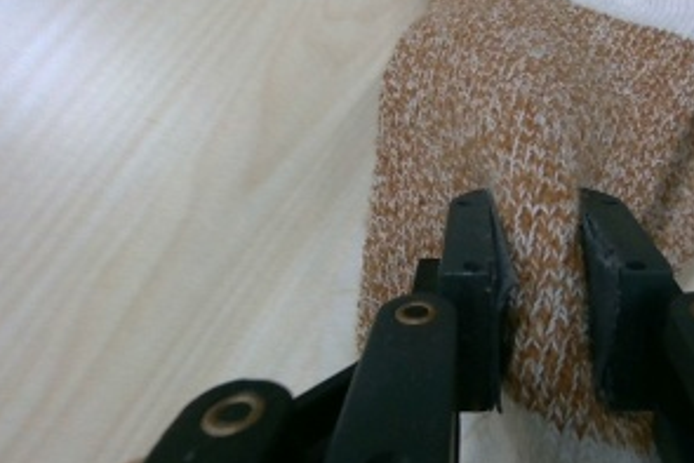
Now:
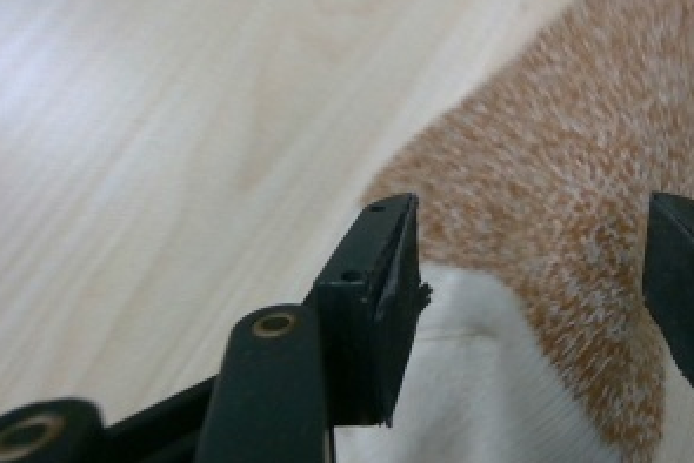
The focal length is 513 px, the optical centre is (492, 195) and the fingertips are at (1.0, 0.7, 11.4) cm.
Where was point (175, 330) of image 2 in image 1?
[179, 323]
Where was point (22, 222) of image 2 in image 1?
[39, 213]
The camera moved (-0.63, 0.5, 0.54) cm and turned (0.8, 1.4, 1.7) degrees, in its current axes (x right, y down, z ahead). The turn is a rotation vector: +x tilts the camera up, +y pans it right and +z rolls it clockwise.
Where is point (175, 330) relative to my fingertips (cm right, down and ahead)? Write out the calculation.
Same point in image 1: (179, 323)
Lens distortion: small, but the shift is too small to rely on once the turn is undone
Depth by eye ≈ 15.9 cm
Right of the camera = (x - centre x) × depth / focal length = (175 - 492) × 15.9 / 513 = -9.8 cm
Down from the camera = (y - centre y) × depth / focal length = (330 - 195) × 15.9 / 513 = 4.2 cm
Offset = (right, down, depth) - fingertips = (-9.8, 4.2, 15.9) - (1.0, 0.7, 11.4) = (-10.8, 3.5, 4.5) cm
If I closed now, would that point be between the fingertips? no
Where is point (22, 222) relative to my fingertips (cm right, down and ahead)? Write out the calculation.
Same point in image 1: (39, 213)
Lens distortion: small
Without the rotation = (39, 213) rotated by (-0.8, -1.4, -1.7) degrees = (17, 235)
Parallax in y = 235 - 222 = 13 px
Pixels from centre = 235 - 195 = 40 px
Depth = (focal length × move down - pixels from centre × move ahead) / parallax = (513 × 0.5 - 40 × 0.54) / 13 = (256.5 - 21.6) / 13 = 234.9 / 13 = 18.1 cm
Right of the camera ≈ -16.8 cm
Down from the camera ≈ 0.9 cm
Offset = (right, down, depth) - fingertips = (-16.8, 0.9, 18.1) - (1.0, 0.7, 11.4) = (-17.8, 0.2, 6.7) cm
If I closed now, would that point be between the fingertips? no
